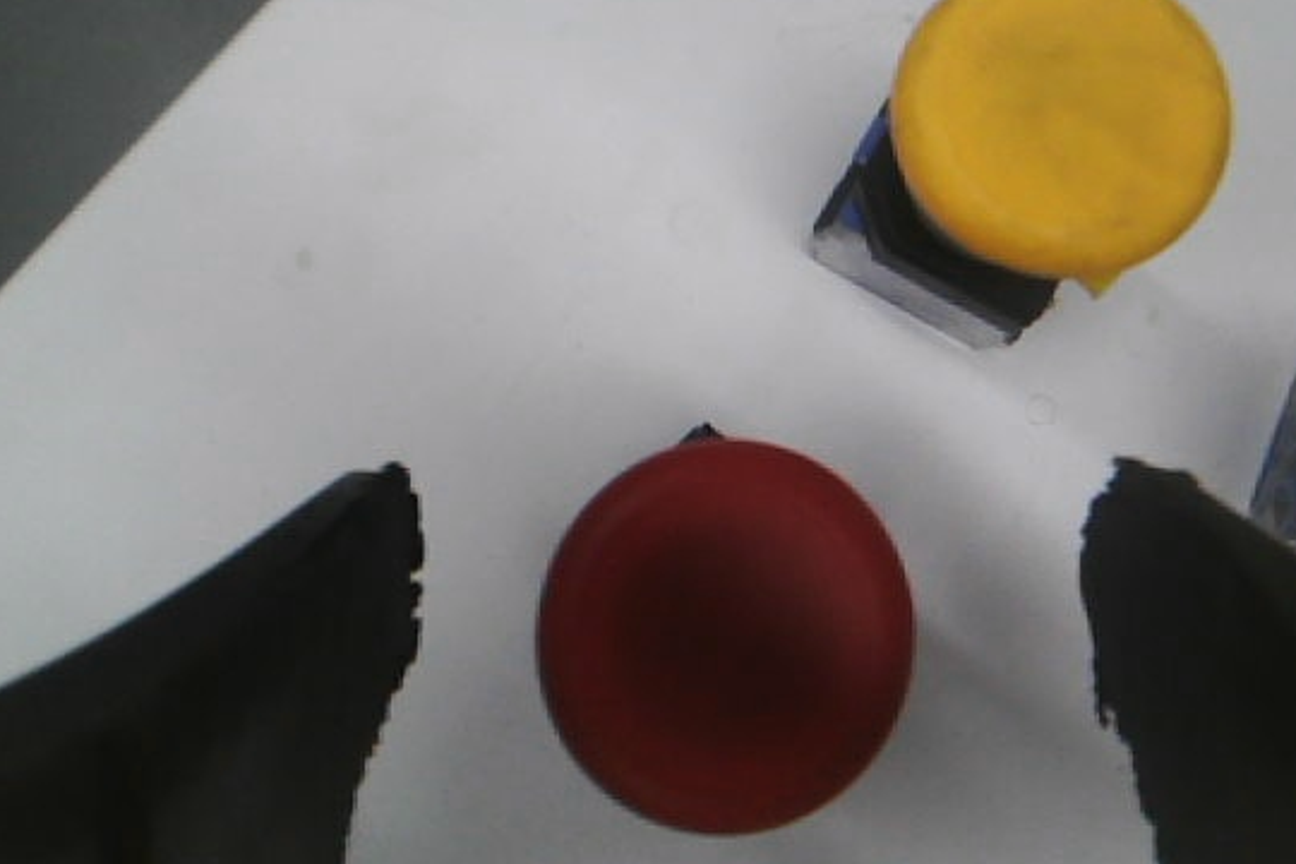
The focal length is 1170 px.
> For a person standing where the camera is and facing the same way, which hand, left or right, is farther from the yellow button at (1062, 99)?
left
> If the camera were centred on the red button at (726, 627) and should pan to centre the yellow button at (1062, 99), which pan direction would be an error, right or left?
left
